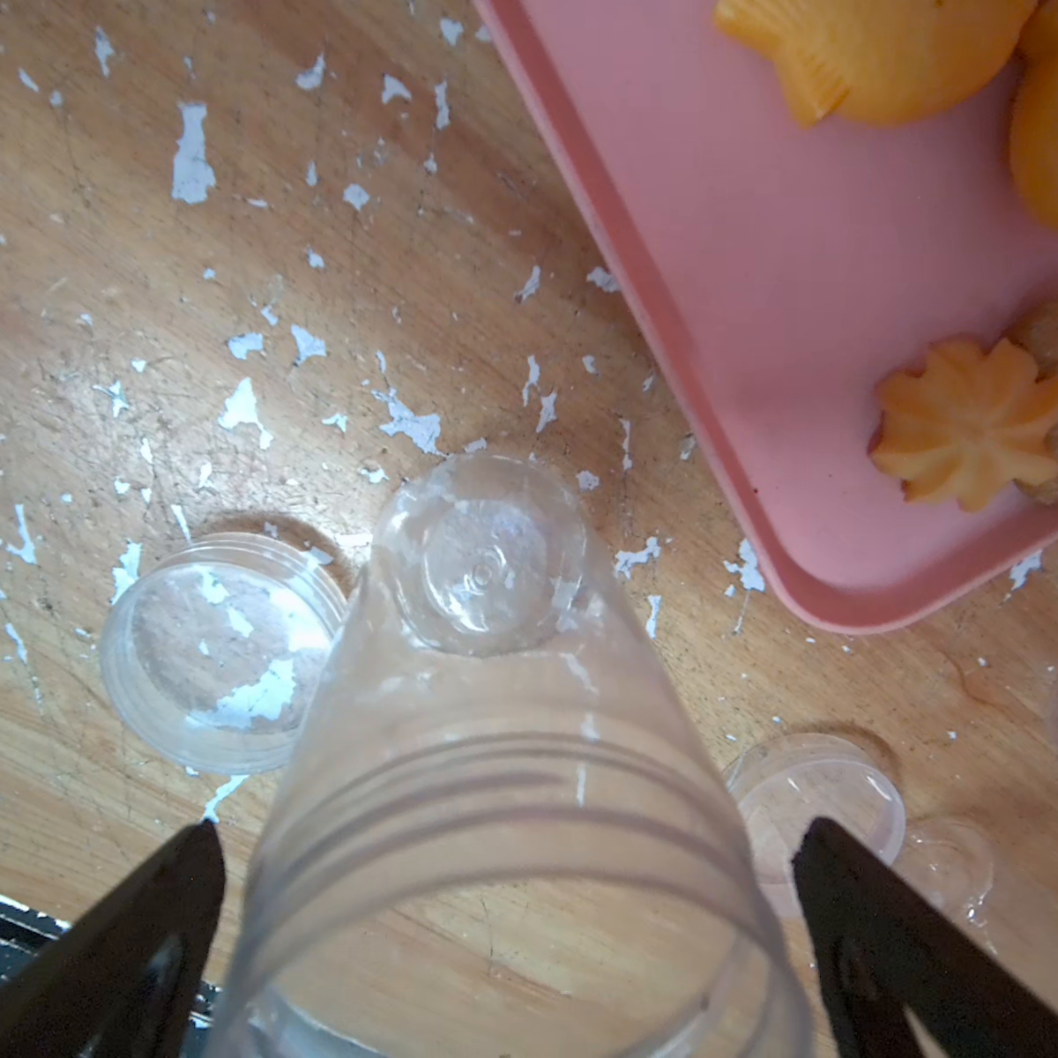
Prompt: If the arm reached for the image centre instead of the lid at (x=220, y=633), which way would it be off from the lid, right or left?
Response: right

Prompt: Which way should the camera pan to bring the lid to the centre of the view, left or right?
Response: left

